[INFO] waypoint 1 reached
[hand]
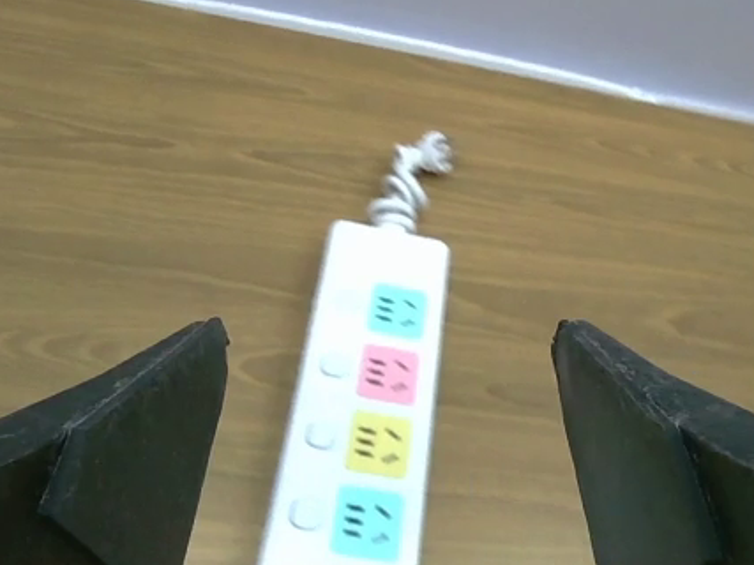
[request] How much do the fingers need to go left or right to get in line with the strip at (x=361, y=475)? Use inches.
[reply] left by 0.9 inches
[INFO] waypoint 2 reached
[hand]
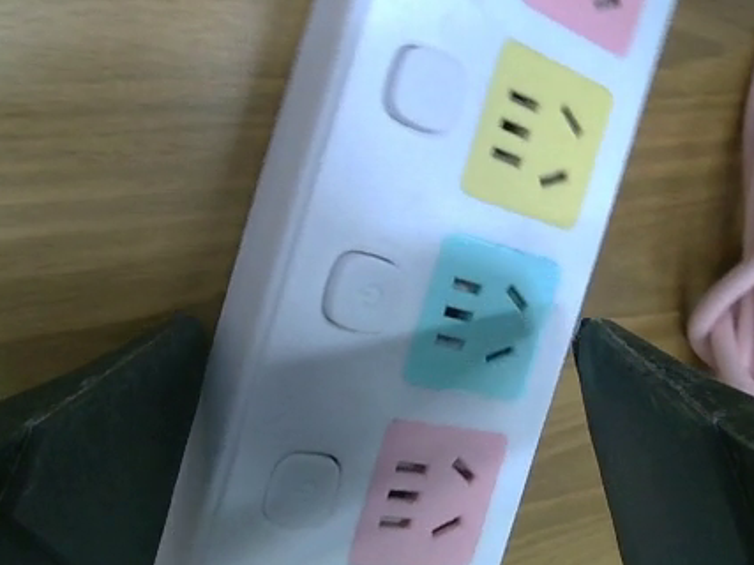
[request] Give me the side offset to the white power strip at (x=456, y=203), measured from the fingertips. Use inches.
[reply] right by 0.6 inches
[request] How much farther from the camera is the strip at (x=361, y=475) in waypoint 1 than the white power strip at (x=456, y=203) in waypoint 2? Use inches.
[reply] 8.7 inches
